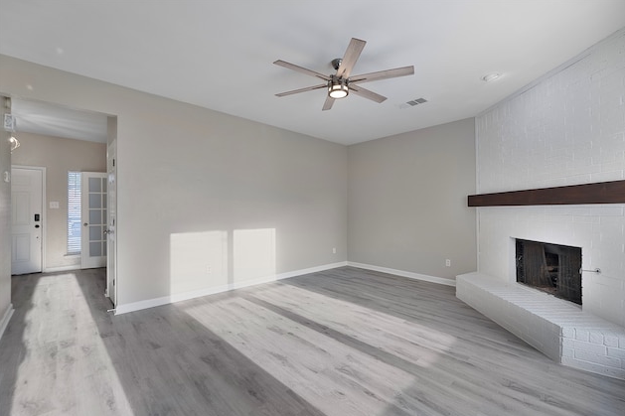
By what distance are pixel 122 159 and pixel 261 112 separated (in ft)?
6.69

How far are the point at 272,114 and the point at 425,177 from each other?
2.98 metres

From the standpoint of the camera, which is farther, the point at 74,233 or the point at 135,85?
the point at 74,233

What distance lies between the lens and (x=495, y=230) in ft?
13.5

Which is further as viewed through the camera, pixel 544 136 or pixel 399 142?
pixel 399 142

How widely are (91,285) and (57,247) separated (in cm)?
197

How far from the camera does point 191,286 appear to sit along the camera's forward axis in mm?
4125

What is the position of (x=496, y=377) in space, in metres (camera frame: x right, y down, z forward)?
(1.43, 1.32, 2.17)

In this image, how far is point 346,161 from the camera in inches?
260

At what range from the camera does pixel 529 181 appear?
349 cm

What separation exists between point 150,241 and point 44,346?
1.45 metres

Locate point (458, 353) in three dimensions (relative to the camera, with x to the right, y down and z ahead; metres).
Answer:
(1.33, 1.33, 2.53)

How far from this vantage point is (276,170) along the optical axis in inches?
207

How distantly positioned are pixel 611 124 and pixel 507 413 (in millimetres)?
2605

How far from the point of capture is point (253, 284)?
4846 mm

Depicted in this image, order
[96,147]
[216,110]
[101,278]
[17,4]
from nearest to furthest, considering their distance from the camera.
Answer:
[17,4] → [216,110] → [101,278] → [96,147]

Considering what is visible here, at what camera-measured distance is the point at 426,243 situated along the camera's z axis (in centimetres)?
517

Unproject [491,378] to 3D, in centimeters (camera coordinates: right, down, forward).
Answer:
(138, 132, 216)

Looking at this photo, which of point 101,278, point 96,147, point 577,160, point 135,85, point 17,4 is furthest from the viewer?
point 96,147

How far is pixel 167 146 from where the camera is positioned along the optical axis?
3910 millimetres

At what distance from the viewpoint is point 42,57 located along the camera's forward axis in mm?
2867

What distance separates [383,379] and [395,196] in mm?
4007

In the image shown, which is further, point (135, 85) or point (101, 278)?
point (101, 278)
